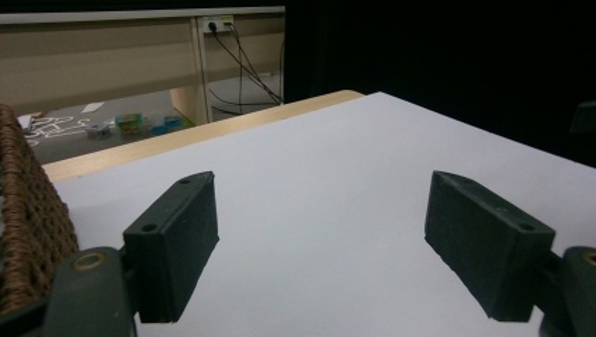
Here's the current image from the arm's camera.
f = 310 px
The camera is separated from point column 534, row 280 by 0.07 meters.
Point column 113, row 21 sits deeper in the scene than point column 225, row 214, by 1.05 meters.
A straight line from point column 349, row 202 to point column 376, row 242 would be 0.07 meters long.
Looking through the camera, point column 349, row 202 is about 0.37 meters away.
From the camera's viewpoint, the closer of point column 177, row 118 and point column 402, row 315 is point column 402, row 315.
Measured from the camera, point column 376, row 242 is 0.32 meters away.
